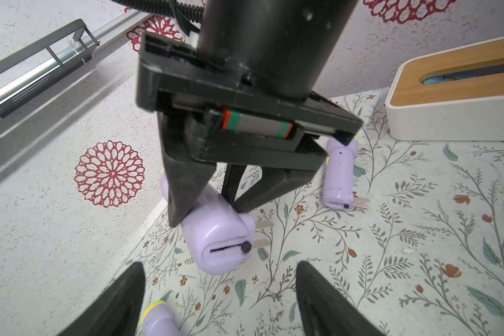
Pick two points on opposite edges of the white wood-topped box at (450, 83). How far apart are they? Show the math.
Actual span ≈ 13.7 cm
Edges: (450, 49), (450, 141)
Span in pixels = 141 − 49 = 92 px
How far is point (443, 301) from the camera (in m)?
0.18
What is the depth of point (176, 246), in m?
0.44
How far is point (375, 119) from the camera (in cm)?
36.4
